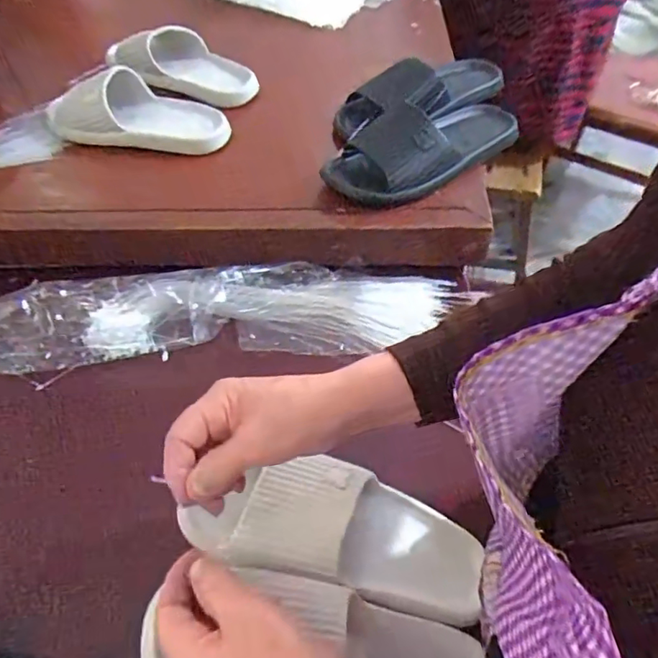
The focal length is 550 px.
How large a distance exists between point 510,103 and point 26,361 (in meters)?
1.05

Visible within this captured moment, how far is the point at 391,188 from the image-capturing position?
664mm

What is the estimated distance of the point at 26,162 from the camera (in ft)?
2.43

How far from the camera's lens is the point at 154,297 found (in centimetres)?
62.5

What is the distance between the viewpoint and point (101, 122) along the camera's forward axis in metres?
0.73

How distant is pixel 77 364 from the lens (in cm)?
61.7

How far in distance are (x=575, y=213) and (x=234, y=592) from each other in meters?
1.98

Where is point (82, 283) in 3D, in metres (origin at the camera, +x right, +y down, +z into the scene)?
(-0.276, -0.051, 0.616)

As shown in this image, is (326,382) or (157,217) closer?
(326,382)

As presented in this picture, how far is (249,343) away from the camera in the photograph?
0.62 m

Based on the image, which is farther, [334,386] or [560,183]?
[560,183]

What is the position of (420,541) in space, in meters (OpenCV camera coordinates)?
(0.077, 0.180, 0.460)

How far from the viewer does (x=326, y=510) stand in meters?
0.41

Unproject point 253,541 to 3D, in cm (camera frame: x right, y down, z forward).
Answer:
(-5.6, 15.6, 39.9)

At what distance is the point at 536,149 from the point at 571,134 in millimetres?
92

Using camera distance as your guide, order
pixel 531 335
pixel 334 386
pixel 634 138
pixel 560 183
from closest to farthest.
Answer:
pixel 531 335
pixel 334 386
pixel 634 138
pixel 560 183

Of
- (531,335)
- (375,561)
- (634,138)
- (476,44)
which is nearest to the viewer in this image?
(531,335)

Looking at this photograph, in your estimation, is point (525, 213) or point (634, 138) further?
point (634, 138)

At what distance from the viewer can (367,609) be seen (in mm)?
411

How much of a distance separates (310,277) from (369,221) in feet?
0.33

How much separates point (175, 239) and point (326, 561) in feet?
1.40

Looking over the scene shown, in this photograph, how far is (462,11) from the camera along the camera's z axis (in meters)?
1.07

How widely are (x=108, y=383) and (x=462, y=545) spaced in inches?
16.26
